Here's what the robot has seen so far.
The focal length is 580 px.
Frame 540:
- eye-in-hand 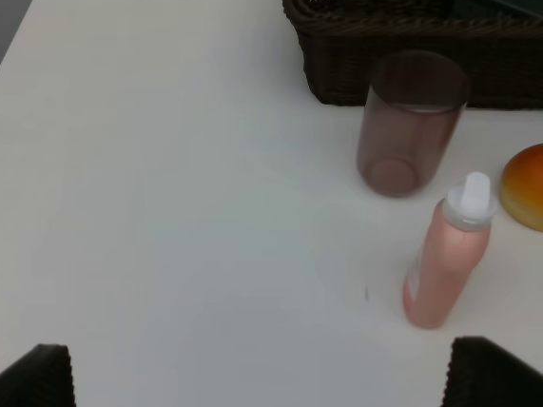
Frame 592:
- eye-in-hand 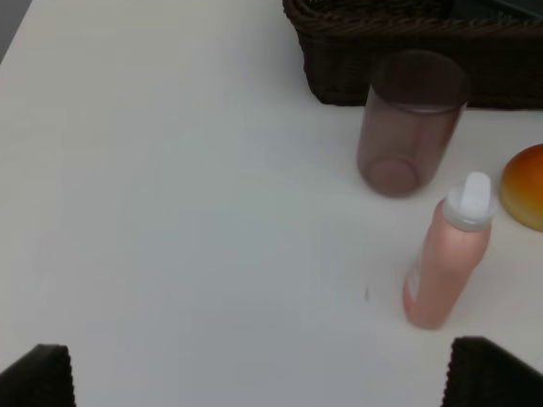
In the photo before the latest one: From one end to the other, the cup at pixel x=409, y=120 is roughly 11 centimeters.
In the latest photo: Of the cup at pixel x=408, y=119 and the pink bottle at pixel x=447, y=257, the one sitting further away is the cup.
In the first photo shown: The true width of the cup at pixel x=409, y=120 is 6 centimeters.
